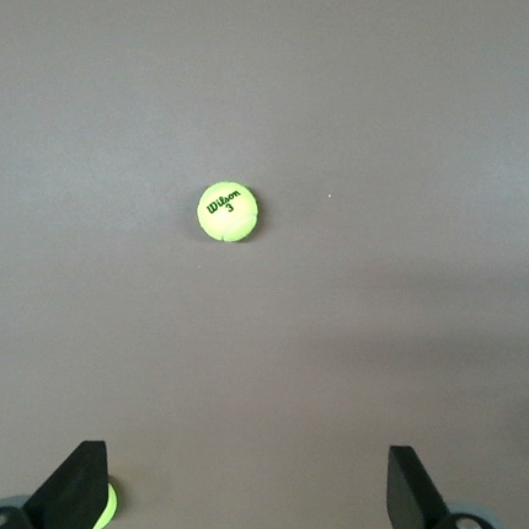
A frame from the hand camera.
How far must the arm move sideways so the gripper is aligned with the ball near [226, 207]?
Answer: 4.7 centimetres to the left
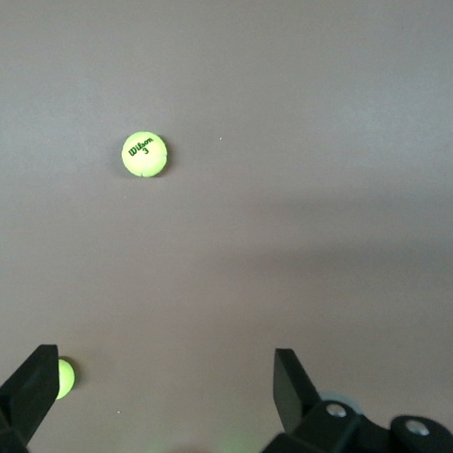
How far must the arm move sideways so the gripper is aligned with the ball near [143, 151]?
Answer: 5.8 centimetres to the left
